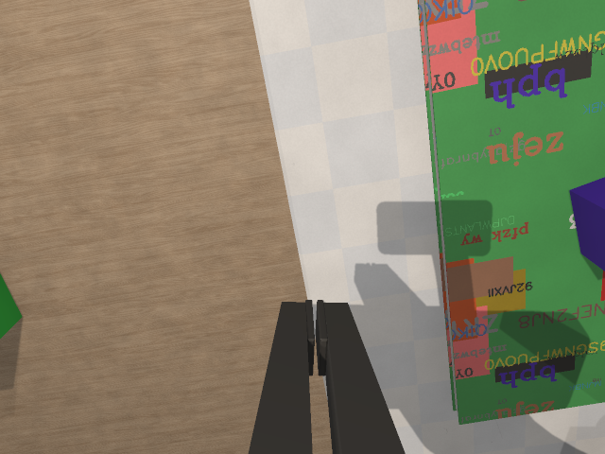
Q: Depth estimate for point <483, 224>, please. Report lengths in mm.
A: Its depth is about 207 mm.
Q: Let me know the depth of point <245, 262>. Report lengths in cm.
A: About 116.6 cm from the camera.
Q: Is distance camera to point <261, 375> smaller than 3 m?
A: Yes
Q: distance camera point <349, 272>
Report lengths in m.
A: Depth: 0.229 m.
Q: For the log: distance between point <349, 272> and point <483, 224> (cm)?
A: About 7.0 cm.
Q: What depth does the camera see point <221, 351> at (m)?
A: 1.280 m from the camera.
